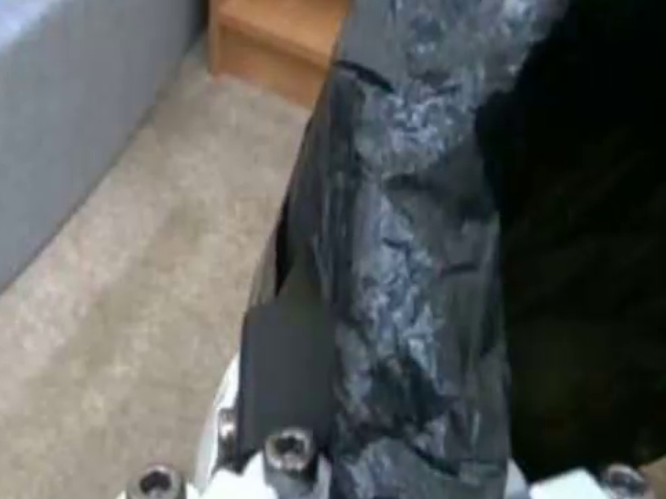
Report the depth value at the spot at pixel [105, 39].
661mm

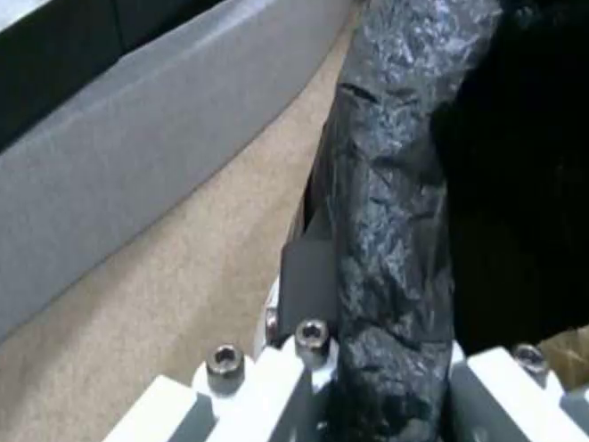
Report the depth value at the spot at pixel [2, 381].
500mm

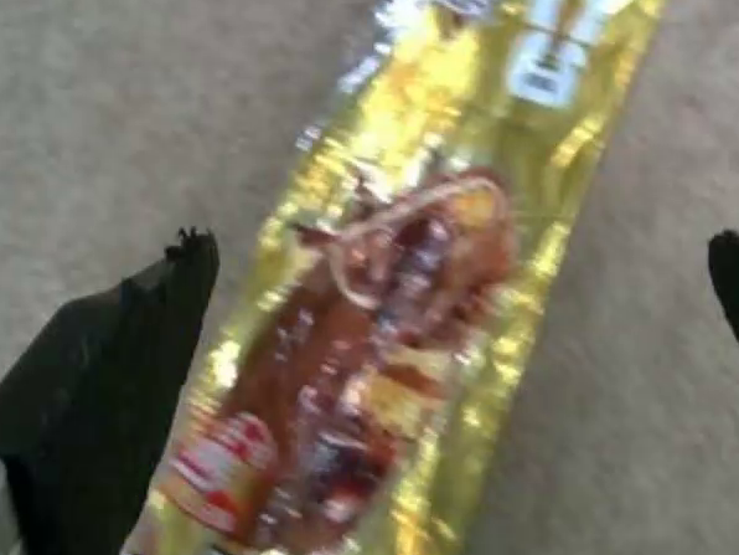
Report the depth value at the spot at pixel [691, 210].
160mm

